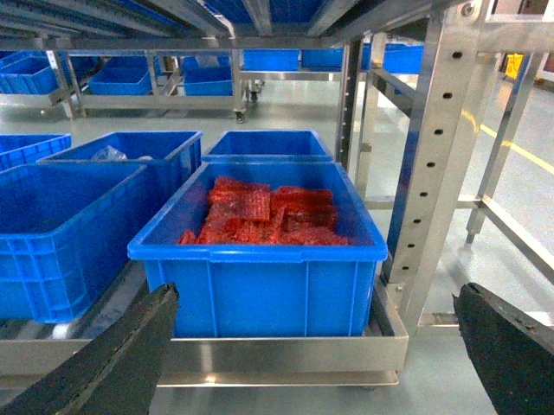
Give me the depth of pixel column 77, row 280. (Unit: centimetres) It's about 56.7 cm away.
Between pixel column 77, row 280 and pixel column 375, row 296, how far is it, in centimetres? 50.5 cm or so.
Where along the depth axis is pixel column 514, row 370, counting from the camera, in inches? That's 3.1 in.
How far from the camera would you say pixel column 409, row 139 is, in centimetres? It's roughly 51.8 cm from the lens.
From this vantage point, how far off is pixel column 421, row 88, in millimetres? Somewhere near 470 mm.
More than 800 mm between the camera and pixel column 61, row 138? yep
